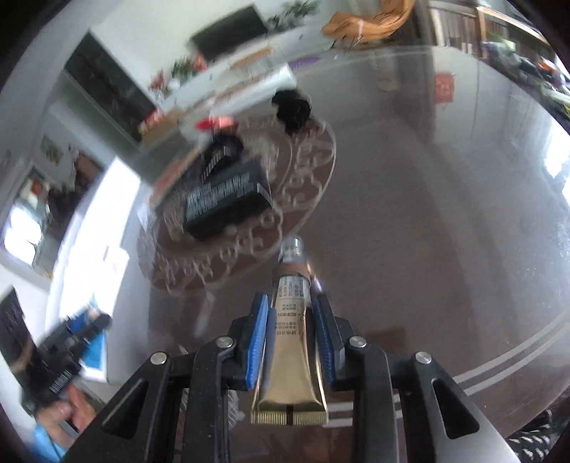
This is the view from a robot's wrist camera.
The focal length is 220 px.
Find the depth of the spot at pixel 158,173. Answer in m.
Roughly 0.389 m from the viewpoint.
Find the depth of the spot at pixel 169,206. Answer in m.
Roughly 0.295 m from the viewpoint.
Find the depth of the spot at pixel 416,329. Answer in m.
Roughly 0.110 m from the viewpoint.
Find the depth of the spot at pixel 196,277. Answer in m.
Roughly 0.199 m from the viewpoint.
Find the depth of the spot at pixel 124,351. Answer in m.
Roughly 0.209 m from the viewpoint.
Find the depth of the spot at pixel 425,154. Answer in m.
Roughly 0.158 m from the viewpoint.
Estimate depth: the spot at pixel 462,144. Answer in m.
Somewhere near 0.146 m.
